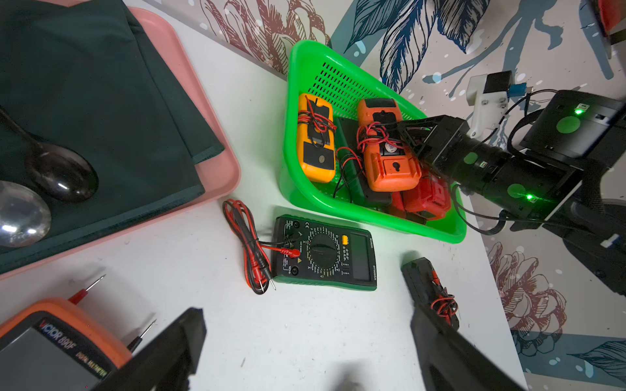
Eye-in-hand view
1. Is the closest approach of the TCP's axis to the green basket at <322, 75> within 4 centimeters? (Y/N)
N.
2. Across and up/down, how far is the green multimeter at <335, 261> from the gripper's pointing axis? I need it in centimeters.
3.7 centimeters right and 13.1 centimeters down.
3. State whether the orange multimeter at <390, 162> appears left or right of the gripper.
Right.
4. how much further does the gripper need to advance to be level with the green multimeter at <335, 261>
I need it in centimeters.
Approximately 16.8 centimeters.
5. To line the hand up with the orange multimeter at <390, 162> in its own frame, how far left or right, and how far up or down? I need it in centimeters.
12.7 centimeters right and 2.9 centimeters down.
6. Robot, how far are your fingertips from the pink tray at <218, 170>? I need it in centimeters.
Approximately 23.5 centimeters.
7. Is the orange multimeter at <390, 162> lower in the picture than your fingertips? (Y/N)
N.
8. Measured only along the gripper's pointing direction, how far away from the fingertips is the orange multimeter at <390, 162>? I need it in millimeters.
Approximately 263 millimeters.
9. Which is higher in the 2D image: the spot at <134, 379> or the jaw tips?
The jaw tips.
